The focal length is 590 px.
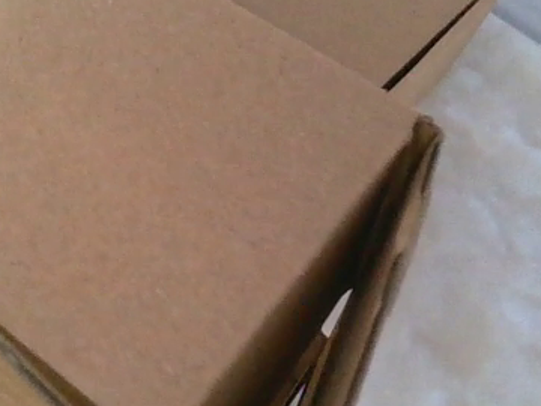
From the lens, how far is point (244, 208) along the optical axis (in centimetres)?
7.6

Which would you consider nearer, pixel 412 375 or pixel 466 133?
pixel 412 375

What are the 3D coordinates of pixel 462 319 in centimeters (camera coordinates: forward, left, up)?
(23.8, -7.8, -4.8)

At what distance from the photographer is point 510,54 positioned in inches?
12.76

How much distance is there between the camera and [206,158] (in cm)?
7.9

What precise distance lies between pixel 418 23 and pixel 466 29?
2.6cm

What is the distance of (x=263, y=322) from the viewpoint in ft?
0.230

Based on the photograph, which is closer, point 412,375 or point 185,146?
point 185,146

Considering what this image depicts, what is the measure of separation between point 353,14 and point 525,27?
158mm

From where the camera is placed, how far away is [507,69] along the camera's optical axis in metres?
0.318

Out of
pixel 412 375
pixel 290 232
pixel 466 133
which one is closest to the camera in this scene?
pixel 290 232

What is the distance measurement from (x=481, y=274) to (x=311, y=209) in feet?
0.641

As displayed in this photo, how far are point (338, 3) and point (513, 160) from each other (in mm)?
114

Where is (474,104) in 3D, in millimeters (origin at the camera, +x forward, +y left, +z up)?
(301, -103, 49)

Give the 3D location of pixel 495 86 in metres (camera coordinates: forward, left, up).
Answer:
(0.310, -0.117, 0.060)

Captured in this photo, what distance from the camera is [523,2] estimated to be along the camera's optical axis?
13.88 inches

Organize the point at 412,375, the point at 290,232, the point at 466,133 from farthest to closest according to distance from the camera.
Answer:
the point at 466,133 → the point at 412,375 → the point at 290,232

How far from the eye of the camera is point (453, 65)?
306 mm

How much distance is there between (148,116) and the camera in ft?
0.267

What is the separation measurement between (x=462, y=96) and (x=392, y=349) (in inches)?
5.61

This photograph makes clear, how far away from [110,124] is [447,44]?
0.664 ft

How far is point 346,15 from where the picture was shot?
246 millimetres

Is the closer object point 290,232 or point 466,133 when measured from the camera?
point 290,232
